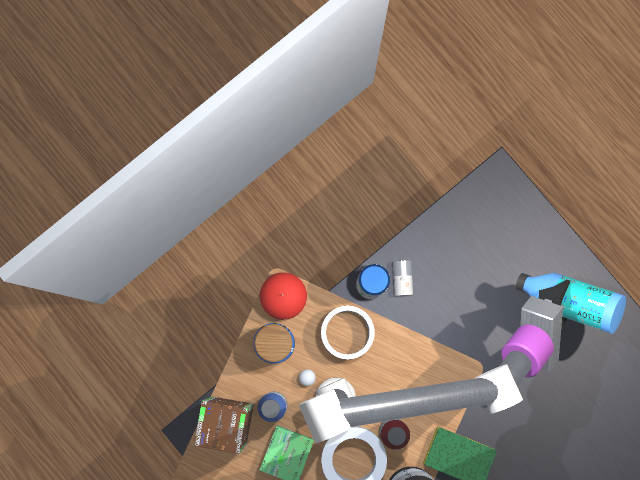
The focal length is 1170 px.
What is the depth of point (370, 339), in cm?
203.8
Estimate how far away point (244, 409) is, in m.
1.878
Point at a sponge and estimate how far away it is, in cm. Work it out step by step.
Pixel: (459, 456)
Edges: (429, 445), (489, 469)
Span in pixels = √((489 − 429)² + (469 − 445)²) = 65 px
True span ≈ 11.2 cm
Depth = focal length × true span / span in pixels = 1170 × 11.2 / 65 = 201.6 cm
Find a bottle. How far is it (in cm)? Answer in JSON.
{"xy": [394, 434], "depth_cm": 195.9}
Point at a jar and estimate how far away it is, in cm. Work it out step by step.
Pixel: (274, 343)
Edges: (259, 329), (288, 357)
Span in pixels = √((288 − 259)² + (357 − 329)²) = 40 px
True span ≈ 6.8 cm
Depth = focal length × true span / span in pixels = 1170 × 6.8 / 40 = 198.9 cm
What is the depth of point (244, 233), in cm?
272.1
